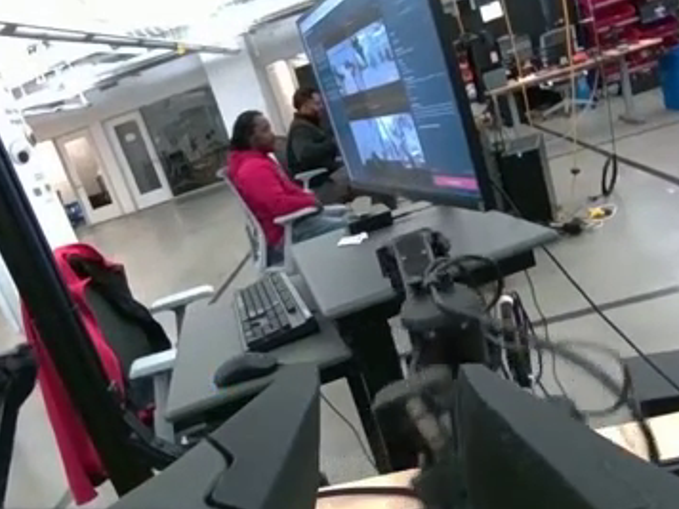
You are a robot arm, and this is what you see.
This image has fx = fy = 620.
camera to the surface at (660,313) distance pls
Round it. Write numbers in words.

two hundred seventy-seven centimetres

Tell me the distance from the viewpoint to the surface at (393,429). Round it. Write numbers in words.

forty-one centimetres

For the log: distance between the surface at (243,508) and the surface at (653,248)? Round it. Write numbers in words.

three hundred eighty-three centimetres

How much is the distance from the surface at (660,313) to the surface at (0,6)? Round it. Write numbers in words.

four hundred thirty-six centimetres

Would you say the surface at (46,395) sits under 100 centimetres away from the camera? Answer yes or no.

no

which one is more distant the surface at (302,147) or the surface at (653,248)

the surface at (302,147)

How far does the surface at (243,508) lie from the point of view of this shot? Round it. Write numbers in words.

six centimetres

